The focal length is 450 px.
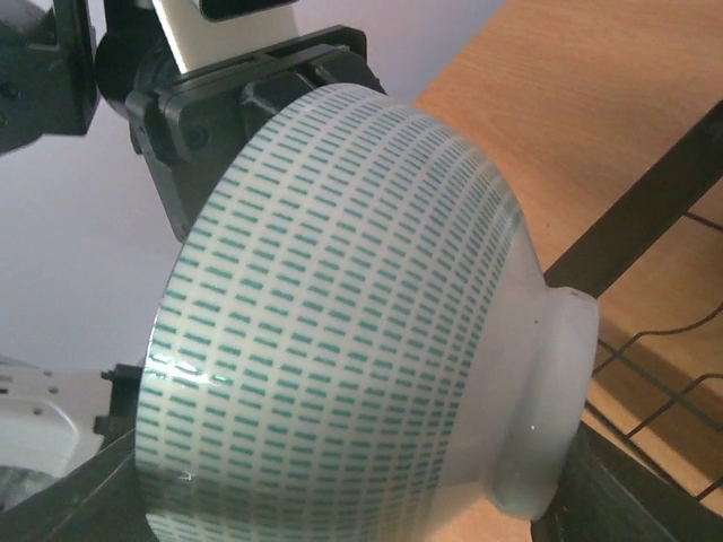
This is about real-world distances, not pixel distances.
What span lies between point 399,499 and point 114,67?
226 mm

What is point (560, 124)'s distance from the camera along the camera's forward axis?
15.33 inches

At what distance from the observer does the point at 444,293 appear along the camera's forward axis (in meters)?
0.070

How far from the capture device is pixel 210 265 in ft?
0.206

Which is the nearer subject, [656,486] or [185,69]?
[656,486]

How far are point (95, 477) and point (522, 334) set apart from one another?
69 millimetres

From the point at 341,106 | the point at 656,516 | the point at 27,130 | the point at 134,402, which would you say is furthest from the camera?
the point at 134,402

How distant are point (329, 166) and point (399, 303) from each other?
0.024 meters

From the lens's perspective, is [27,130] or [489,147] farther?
[489,147]

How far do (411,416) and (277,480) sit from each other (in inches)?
0.86

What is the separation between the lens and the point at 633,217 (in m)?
0.247

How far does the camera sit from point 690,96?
0.323 m

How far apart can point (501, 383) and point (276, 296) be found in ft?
0.133

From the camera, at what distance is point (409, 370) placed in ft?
0.217

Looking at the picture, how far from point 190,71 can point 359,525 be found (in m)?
0.147

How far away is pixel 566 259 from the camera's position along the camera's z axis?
0.245m

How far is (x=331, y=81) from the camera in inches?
5.95

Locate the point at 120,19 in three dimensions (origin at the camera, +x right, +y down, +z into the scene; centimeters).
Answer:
(-11.2, -11.7, 20.7)

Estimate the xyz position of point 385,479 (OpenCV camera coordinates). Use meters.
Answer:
(0.004, 0.033, 0.069)

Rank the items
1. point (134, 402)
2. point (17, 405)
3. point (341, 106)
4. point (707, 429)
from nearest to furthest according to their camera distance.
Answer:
point (341, 106) → point (707, 429) → point (17, 405) → point (134, 402)

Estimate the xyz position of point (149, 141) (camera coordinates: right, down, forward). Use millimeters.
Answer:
(-67, -41, 143)

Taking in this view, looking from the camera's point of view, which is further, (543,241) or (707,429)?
(543,241)

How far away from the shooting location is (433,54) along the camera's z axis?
58.6cm
